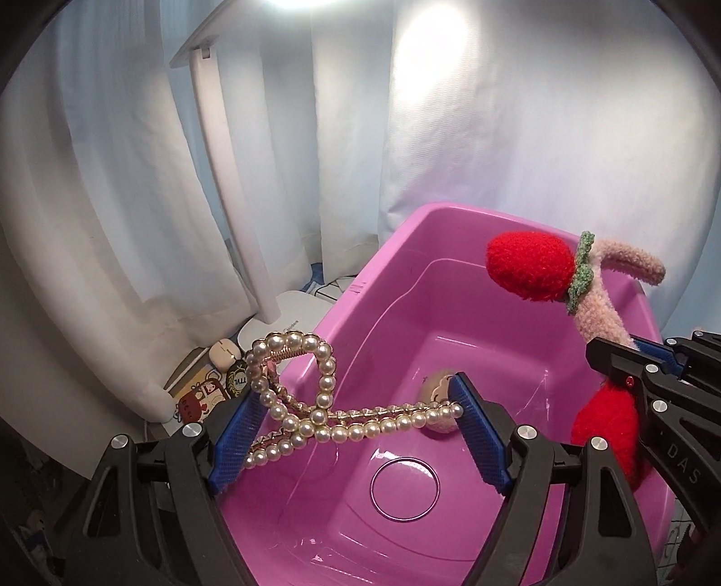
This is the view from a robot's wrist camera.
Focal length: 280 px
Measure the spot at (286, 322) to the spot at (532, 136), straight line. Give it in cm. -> approximately 40.8 centimeters
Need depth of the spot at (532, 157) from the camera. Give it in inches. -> approximately 9.5 inches
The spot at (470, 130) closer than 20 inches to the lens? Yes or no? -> yes
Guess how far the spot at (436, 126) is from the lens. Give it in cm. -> approximately 21.4 centimeters
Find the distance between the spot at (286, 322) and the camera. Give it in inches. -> approximately 15.9 inches
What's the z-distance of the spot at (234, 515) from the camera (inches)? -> approximately 3.7 inches
